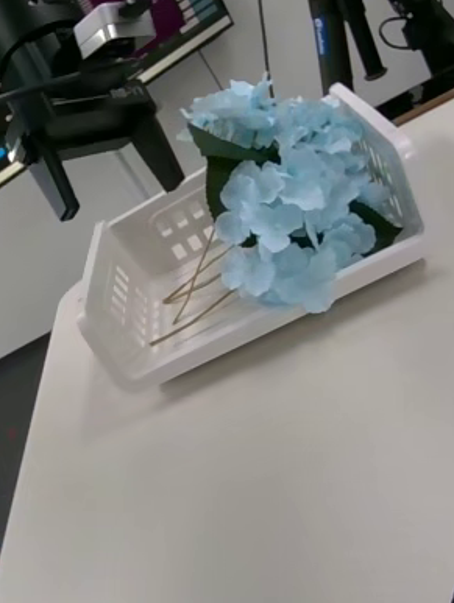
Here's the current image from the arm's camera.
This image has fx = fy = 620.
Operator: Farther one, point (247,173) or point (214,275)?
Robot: Point (214,275).
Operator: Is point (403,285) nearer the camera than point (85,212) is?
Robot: Yes.
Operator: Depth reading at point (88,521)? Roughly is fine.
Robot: About 563 millimetres.
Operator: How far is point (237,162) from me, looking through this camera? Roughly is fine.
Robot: About 599 millimetres.
